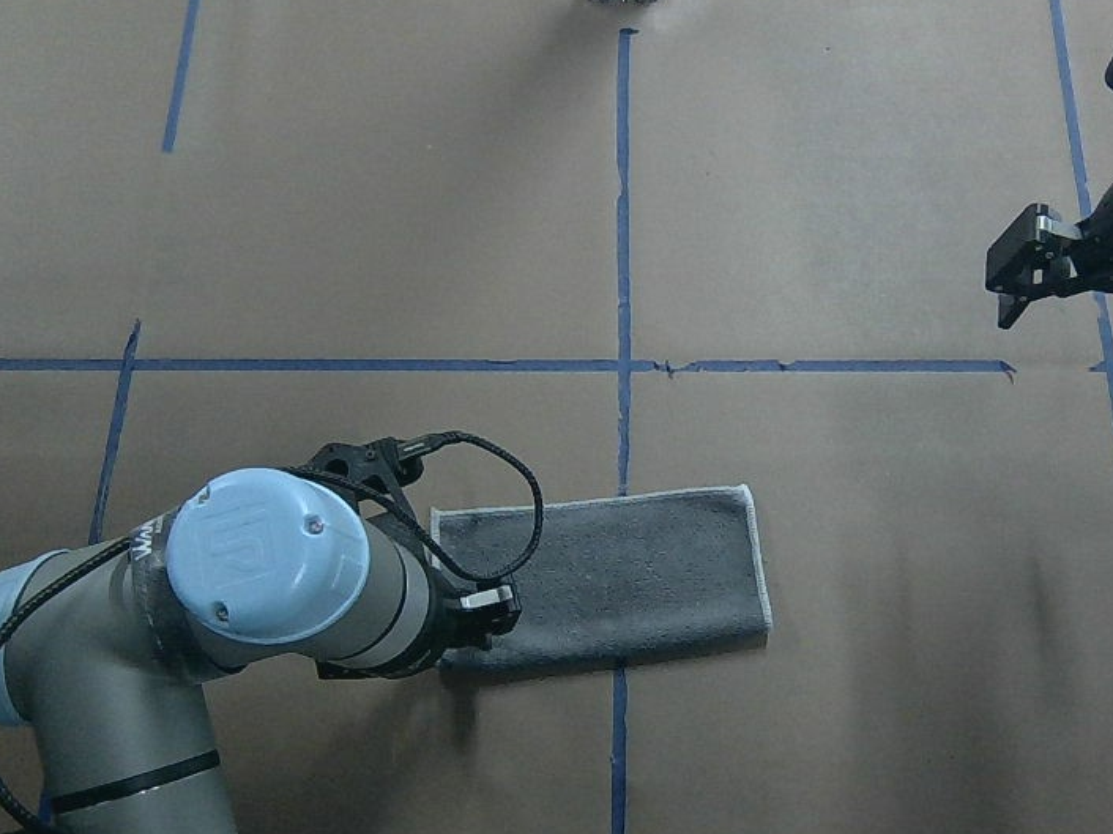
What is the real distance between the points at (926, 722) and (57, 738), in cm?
55.7
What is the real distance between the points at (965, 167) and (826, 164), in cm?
12.3
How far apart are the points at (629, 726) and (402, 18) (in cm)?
68.6
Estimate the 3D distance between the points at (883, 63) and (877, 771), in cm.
63.7
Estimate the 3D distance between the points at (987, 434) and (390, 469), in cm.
48.4
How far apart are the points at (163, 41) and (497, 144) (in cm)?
33.2
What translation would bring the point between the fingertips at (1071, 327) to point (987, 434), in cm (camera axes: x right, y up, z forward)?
-1.0, -6.3, 14.9
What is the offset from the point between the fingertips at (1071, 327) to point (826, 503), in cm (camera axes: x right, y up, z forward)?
-14.3, -11.8, 12.2
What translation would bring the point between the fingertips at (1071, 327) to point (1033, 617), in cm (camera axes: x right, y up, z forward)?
0.7, -20.3, 9.3
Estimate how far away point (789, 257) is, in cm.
93.4
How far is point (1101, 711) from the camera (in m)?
0.797
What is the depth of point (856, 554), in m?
0.839
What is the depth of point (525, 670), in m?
0.807
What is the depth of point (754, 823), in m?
0.768
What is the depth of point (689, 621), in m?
0.805
